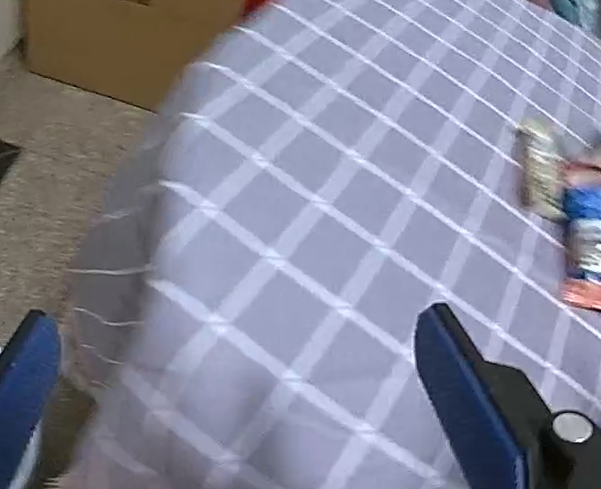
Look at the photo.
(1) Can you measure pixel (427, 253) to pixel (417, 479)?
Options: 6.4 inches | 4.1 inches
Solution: 4.1 inches
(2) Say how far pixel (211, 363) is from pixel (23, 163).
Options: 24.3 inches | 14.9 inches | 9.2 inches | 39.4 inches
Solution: 39.4 inches
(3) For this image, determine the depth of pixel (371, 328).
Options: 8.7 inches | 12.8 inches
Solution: 8.7 inches
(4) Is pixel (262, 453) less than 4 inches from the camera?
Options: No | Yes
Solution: No
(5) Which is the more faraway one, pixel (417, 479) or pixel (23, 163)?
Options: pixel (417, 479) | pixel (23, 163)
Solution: pixel (23, 163)
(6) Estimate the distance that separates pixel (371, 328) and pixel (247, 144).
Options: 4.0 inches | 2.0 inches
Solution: 4.0 inches
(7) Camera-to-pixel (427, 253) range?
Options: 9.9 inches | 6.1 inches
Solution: 9.9 inches
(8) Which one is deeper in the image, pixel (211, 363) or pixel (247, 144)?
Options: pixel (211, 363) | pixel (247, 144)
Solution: pixel (247, 144)
